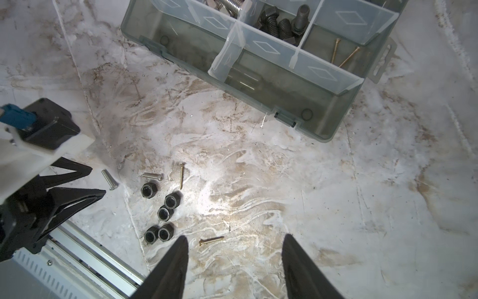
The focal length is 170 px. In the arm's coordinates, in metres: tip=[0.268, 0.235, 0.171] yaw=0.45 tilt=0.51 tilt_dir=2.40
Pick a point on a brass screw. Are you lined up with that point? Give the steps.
Brass screw: at (211, 240)
Spot straight below the gripper: (254, 185)
Offset right in the image ≈ -0.066 m
Offset up in the image ≈ -0.081 m
Image right, in the arm's axes = (cos(yaw), sin(yaw)) = (cos(0.45), sin(0.45)) = (0.900, 0.435)
Image up, in the arm's axes = (-sin(yaw), cos(yaw)) = (-0.435, 0.900)
Move = offset right * image right + offset up * image up = -0.066 * (0.900, 0.435) + (-0.081) * (-0.435, 0.900) = (-0.024, -0.102) m
Goal = tip + move = (0.268, 0.235) + (-0.024, -0.102) = (0.244, 0.133) m
Distance to move = sqrt((-0.024)^2 + (-0.102)^2) = 0.105 m
Lined up (within 0.02 m)? 0.105 >= 0.02, so no
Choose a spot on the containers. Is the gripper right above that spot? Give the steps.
Containers: at (258, 64)
Spot straight below the gripper: (254, 185)
Offset right in the image ≈ 0.006 m
Offset up in the image ≈ 0.162 m
Image right, in the arm's axes = (cos(yaw), sin(yaw)) = (cos(0.45), sin(0.45)) = (0.900, 0.435)
Image up, in the arm's axes = (-sin(yaw), cos(yaw)) = (-0.435, 0.900)
Move = offset right * image right + offset up * image up = 0.006 * (0.900, 0.435) + 0.162 * (-0.435, 0.900) = (-0.065, 0.148) m
Goal = tip + move = (0.268, 0.235) + (-0.065, 0.148) = (0.203, 0.383) m
Distance to move = sqrt((-0.065)^2 + 0.148^2) = 0.162 m
Lined up (within 0.02 m)? 0.162 >= 0.02, so no
